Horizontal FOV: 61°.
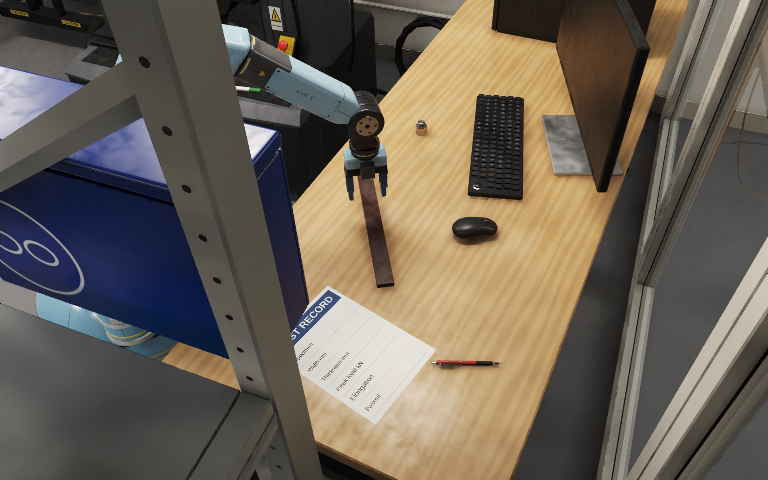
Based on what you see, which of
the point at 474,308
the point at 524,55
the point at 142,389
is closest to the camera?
the point at 142,389

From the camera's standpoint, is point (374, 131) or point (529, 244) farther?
point (529, 244)

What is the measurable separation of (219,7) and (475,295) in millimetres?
1953

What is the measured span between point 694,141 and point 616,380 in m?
0.815

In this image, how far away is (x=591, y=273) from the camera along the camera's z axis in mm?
2608

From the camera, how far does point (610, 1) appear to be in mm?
1409

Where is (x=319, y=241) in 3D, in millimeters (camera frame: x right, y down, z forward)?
(-157, 4, 1585)

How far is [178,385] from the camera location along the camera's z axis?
26.20 inches

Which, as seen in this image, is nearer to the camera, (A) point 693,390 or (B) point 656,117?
(A) point 693,390

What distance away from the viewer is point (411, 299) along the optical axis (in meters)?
1.456

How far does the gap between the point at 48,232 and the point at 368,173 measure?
84.5 cm

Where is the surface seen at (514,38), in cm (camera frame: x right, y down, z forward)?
(44.2, -68.3, 220.9)

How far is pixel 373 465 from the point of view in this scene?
1.195m

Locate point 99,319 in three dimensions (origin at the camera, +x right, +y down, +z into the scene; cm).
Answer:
(-71.4, 19.9, 163.5)

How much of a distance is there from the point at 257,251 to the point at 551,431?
1849 mm

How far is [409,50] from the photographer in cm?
361.5

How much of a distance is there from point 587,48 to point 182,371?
51.30 inches

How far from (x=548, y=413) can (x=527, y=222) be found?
0.880m

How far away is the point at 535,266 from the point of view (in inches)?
59.54

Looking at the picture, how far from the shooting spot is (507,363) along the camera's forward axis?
1336mm

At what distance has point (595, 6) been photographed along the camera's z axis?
152.3cm

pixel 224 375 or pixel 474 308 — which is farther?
pixel 474 308

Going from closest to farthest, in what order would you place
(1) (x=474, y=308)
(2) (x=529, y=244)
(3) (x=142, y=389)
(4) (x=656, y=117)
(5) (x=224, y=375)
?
1. (3) (x=142, y=389)
2. (5) (x=224, y=375)
3. (1) (x=474, y=308)
4. (2) (x=529, y=244)
5. (4) (x=656, y=117)
